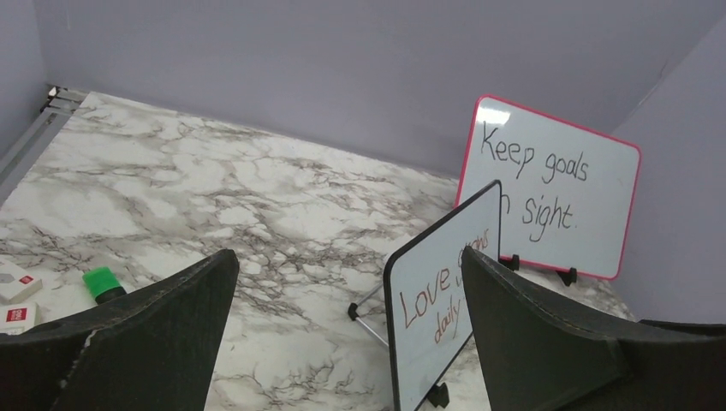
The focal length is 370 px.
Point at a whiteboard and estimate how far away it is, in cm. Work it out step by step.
Pixel: (566, 169)
Edge pixels: (531, 264), (561, 121)
Apparent size = sqrt((561 - 531)^2 + (264 - 121)^2) = 146 px
Physical size ≈ 29.5 cm
Distance = focal length * physical size / apparent size = 370 * 29.5 / 146 = 74.8 cm
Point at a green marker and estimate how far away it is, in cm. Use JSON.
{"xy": [104, 287], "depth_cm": 39.1}
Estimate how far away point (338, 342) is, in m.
0.473
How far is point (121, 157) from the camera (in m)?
0.552
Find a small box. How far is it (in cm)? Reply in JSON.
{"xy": [21, 282], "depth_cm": 36.4}
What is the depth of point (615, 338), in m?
0.063
